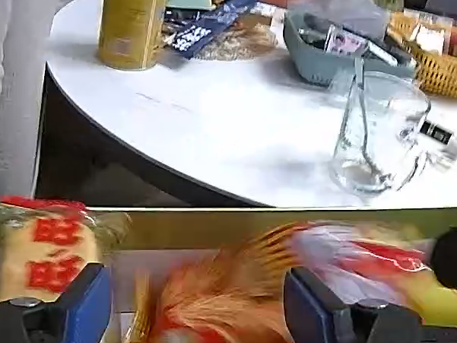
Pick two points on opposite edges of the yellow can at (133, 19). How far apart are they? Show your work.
Actual size ≈ 7.6 cm
Endpoints: (102, 16), (161, 22)
Size in the image = √((161 - 102)² + (22 - 16)²) = 59 px
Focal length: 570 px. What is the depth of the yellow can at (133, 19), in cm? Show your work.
Depth = focal length · actual size / size in the image = 570 · 7.6 / 59 = 73.4 cm
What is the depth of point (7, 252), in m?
0.196
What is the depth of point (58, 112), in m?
0.652
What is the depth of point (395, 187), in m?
0.595
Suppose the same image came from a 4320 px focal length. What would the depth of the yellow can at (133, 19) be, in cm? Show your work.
Depth = focal length · actual size / size in the image = 4320 · 7.6 / 59 = 556.5 cm
